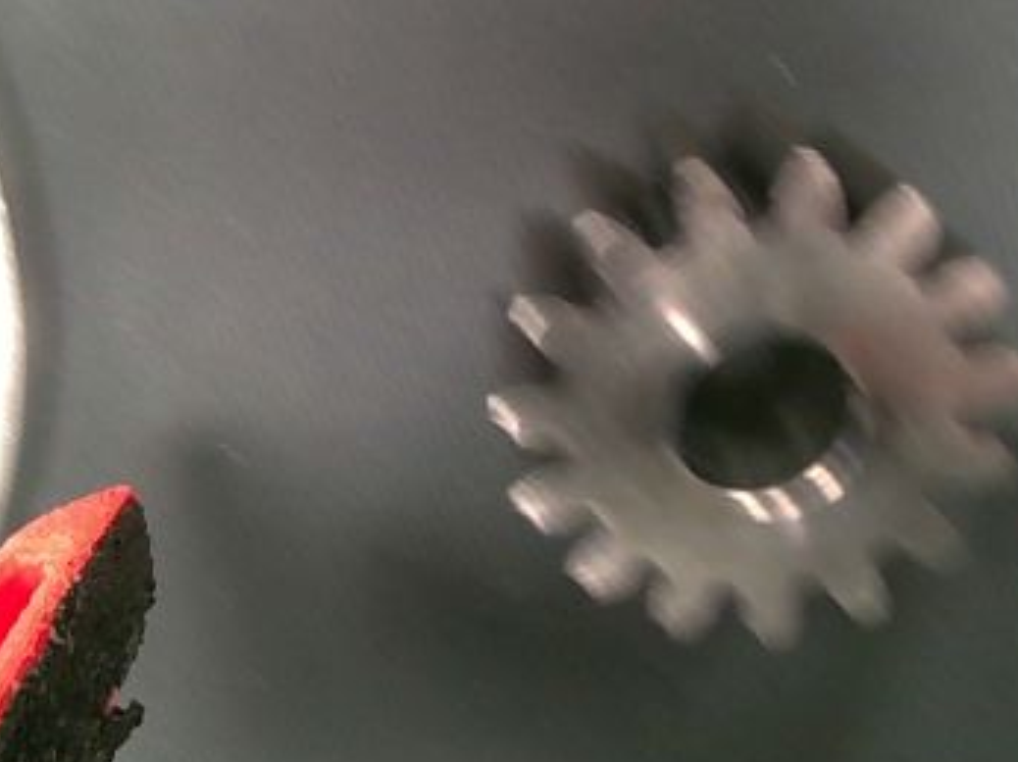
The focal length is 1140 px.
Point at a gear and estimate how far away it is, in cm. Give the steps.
Pixel: (795, 275)
Edges: (576, 579), (936, 219)
Apparent size = sqrt((936 - 576)^2 + (579 - 219)^2) = 509 px
Actual size: about 4.7 cm
Distance from the camera = focal length * actual size / apparent size = 1140 * 4.7 / 509 = 10.5 cm
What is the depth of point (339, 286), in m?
0.112
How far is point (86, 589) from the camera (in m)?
0.088
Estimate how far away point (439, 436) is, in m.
0.117
